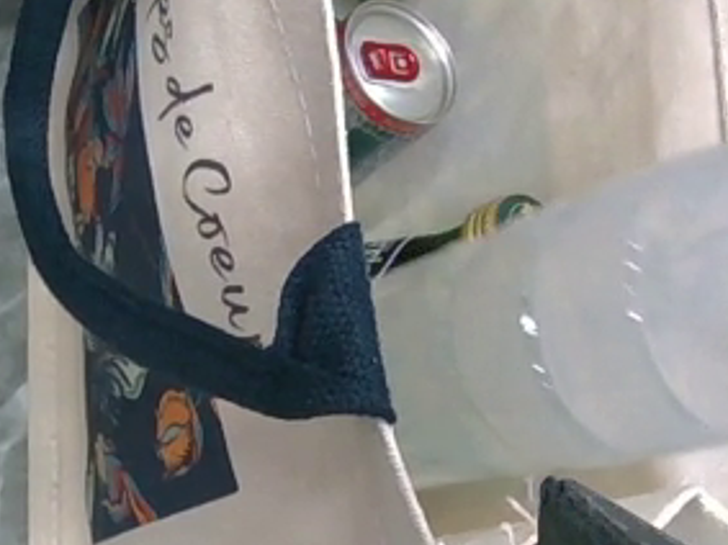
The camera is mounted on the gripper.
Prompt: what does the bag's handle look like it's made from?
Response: it looks like it's made of woven fabric webbing.

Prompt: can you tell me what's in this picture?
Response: a light bag with a dark blue handle and cursive writing on it, with a drink can, a bottle neck and a big cloudy see-through container next to it.

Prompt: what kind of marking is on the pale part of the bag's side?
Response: black cursive lettering

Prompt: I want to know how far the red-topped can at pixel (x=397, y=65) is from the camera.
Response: 38.2 centimetres

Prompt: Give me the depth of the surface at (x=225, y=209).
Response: 24.0 centimetres

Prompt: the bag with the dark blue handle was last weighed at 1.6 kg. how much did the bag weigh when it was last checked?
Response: 1.6 kg

